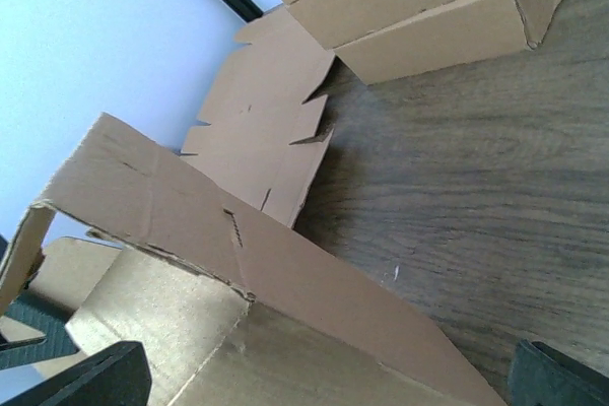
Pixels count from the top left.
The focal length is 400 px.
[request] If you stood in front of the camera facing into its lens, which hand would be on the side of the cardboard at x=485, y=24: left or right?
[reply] left
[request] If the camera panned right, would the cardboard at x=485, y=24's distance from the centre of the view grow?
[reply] no
